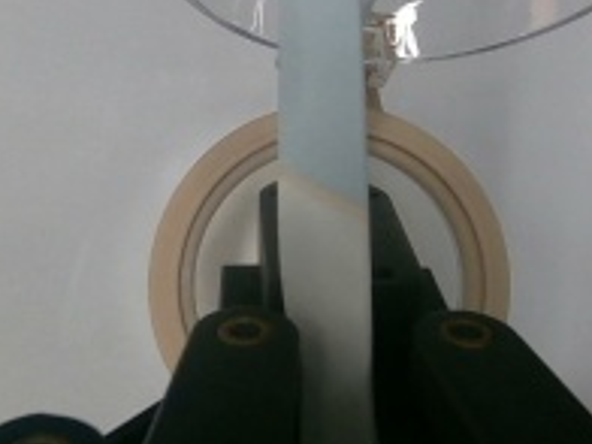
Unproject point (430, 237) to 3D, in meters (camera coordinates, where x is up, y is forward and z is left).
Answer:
(-0.004, 0.150, -0.030)

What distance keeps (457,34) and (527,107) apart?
14.2 centimetres

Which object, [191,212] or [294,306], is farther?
[191,212]

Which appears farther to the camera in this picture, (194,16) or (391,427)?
(194,16)

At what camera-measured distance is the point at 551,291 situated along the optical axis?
9.82 inches

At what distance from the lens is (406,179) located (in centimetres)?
14.8

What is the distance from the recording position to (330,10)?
0.095 metres

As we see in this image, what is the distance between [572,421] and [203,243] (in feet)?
0.300

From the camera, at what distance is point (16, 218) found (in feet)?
0.728

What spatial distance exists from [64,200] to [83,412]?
0.241ft

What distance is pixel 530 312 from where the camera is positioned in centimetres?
24.8

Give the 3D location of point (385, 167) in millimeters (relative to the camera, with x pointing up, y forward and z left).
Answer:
(12, 147, -20)

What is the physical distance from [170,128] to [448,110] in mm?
103

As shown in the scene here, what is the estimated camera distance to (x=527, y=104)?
0.254m

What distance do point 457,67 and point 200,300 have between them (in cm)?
15.6

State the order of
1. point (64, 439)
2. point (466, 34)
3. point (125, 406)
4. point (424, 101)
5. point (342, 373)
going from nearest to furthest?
1. point (64, 439)
2. point (342, 373)
3. point (466, 34)
4. point (125, 406)
5. point (424, 101)

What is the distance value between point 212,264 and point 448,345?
0.075 m

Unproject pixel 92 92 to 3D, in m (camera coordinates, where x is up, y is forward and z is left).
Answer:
(0.046, 0.229, 0.072)

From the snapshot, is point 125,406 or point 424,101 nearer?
point 125,406

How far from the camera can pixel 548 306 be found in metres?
0.249

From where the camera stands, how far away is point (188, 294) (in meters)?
0.138

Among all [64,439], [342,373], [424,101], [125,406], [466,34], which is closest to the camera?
[64,439]

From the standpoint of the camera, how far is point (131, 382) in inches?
8.79
